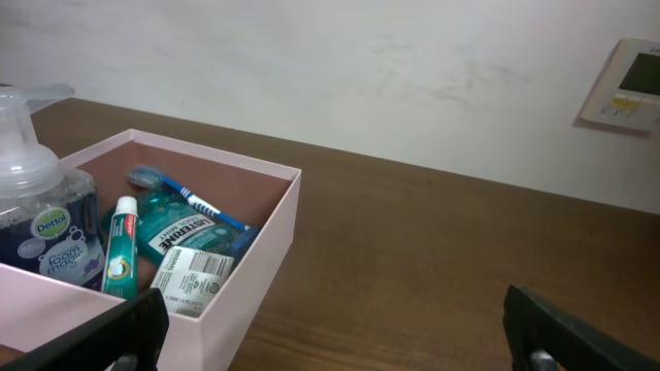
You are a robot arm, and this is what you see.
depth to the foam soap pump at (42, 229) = 23 centimetres
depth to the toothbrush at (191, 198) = 36 centimetres
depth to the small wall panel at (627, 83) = 50 centimetres
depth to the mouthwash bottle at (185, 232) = 31 centimetres
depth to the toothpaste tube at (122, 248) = 28 centimetres
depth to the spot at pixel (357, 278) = 35 centimetres
